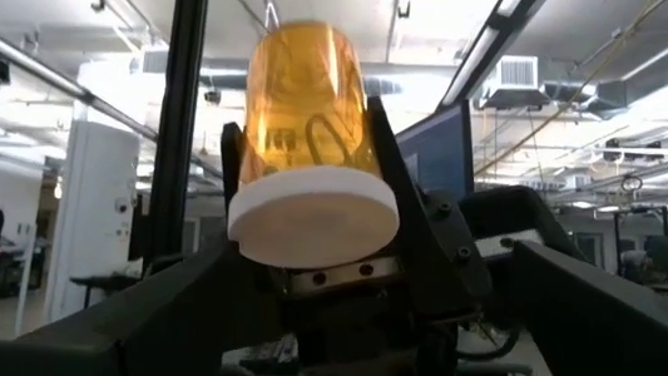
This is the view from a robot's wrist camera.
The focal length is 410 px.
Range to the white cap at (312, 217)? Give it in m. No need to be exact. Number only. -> 0.1
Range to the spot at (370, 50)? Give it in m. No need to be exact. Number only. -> 3.6
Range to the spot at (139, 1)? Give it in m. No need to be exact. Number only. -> 3.1
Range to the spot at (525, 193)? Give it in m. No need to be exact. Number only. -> 0.2
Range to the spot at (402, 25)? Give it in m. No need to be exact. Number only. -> 3.3
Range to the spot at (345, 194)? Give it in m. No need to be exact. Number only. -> 0.1
